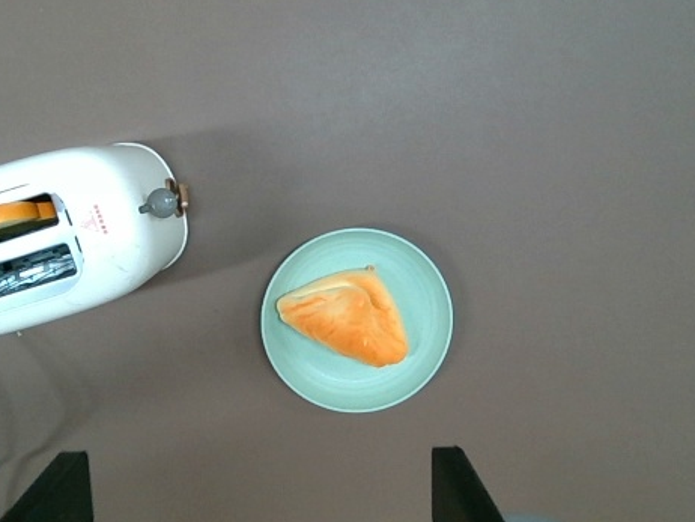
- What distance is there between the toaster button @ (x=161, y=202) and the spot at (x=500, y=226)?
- roughly 35.5 centimetres
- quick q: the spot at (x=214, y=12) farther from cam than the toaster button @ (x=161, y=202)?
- yes
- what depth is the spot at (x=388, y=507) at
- 68.2 centimetres or so.
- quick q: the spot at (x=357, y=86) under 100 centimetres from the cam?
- yes
